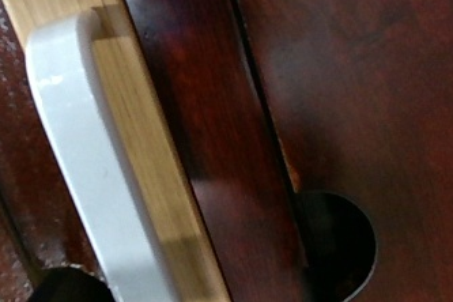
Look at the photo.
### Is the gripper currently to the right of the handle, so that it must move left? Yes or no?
yes

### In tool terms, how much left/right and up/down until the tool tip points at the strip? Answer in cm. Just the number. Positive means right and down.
-0.8, -3.4

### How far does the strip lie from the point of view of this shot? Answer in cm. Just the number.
14.7

